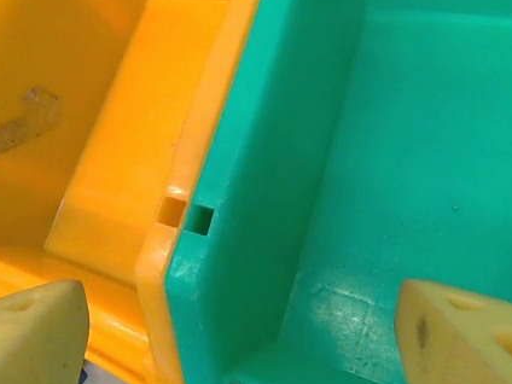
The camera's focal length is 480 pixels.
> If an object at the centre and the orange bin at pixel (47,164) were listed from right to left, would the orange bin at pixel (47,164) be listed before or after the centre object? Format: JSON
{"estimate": "after"}
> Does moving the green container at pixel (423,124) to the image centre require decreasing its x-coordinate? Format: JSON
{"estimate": "yes"}
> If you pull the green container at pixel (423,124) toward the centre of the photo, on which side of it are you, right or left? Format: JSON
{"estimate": "left"}
